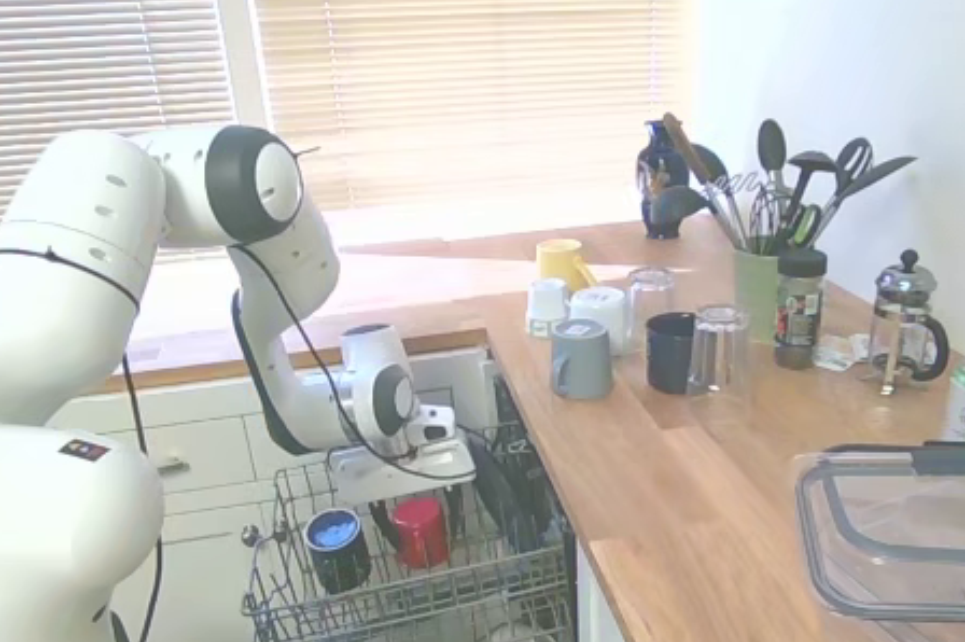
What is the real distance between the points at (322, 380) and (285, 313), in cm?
16.5
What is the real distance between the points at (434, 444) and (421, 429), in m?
0.032
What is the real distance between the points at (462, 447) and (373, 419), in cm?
18.1
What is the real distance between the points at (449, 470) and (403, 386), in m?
0.176
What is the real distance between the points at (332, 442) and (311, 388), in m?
0.073
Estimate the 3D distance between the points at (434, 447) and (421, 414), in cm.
4.9
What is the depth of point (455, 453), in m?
1.196
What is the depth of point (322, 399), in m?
1.051
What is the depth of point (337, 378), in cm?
106.8
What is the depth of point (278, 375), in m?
1.019
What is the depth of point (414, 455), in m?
1.199
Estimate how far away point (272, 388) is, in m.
1.022
